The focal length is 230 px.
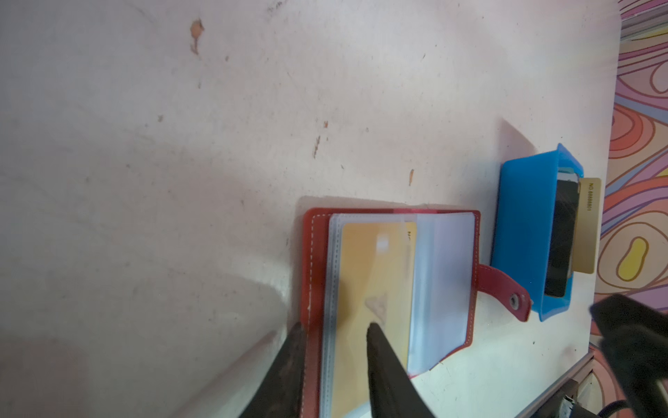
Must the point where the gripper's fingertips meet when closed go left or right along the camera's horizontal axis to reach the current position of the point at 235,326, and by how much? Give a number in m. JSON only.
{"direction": "left", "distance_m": 0.039}

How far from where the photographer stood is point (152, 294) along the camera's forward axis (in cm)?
7.7

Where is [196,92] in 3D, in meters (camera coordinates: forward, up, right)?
(0.080, 0.036, -0.048)

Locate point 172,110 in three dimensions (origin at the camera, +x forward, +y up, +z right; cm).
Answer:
(7.7, 2.9, -5.4)

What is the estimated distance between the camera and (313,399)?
0.337 ft

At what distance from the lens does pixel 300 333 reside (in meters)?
0.088

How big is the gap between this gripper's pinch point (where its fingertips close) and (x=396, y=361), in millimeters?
29

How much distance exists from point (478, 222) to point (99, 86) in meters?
0.224

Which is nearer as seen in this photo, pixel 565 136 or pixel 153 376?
pixel 153 376

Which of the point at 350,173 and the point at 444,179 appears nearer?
the point at 350,173

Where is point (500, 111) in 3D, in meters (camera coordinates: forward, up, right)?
(0.210, 0.078, 0.148)

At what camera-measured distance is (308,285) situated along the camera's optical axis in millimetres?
102

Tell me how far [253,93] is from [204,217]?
4.8 centimetres

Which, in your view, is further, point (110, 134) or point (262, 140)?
point (262, 140)

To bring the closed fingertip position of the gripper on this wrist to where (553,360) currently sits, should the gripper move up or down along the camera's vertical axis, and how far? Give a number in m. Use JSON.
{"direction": "down", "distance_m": 0.168}

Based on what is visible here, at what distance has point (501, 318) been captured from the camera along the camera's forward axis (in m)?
0.237

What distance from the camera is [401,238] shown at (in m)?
0.124

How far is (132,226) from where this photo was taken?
7.3cm

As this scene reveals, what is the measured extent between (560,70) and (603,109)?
30.2 cm

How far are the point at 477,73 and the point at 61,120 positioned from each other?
0.233m

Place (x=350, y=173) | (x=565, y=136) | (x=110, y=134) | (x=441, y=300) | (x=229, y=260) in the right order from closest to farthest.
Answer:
(x=110, y=134) < (x=229, y=260) < (x=350, y=173) < (x=441, y=300) < (x=565, y=136)

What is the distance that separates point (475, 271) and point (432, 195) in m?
0.075

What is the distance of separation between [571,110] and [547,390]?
0.382 metres

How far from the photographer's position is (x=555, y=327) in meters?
0.349

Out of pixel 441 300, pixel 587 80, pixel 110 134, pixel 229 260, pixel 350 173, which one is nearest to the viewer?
pixel 110 134

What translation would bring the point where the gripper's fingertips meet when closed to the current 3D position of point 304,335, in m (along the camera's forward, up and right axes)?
(0.000, 0.002, -0.012)

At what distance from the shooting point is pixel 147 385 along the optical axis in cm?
7.8
